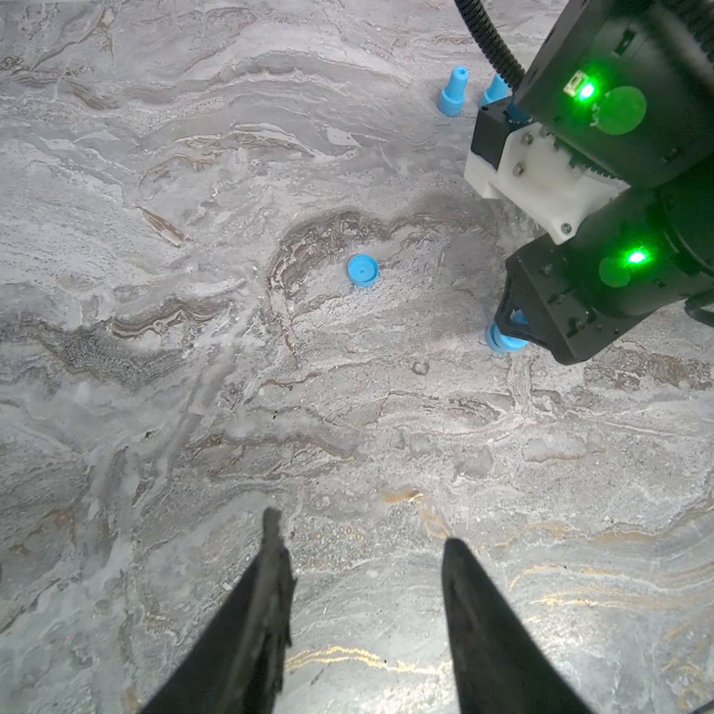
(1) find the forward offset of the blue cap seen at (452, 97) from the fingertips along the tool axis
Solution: About 16.4 inches
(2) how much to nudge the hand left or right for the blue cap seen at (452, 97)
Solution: Right by 3.6 inches
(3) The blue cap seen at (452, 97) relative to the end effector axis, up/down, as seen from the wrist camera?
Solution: Up by 4.2 inches
